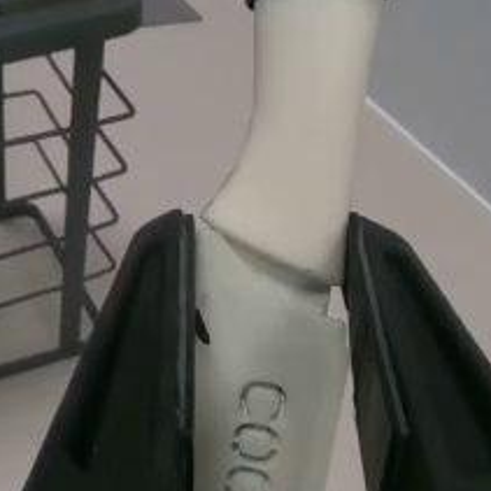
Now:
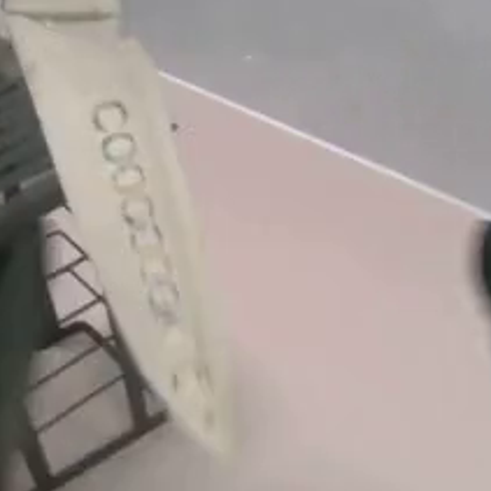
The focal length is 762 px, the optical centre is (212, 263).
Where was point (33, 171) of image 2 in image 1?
out of view
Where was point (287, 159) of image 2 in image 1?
hidden
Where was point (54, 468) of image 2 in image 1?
out of view
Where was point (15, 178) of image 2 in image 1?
out of view
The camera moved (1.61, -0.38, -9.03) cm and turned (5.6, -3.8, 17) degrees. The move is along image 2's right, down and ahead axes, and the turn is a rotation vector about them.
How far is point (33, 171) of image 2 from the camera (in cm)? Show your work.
Same point in image 1: out of view, so can't triangulate
Estimated depth ~ 42.5 cm
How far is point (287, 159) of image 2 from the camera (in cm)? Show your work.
Same point in image 1: hidden, so can't triangulate
Estimated depth ~ 85.4 cm
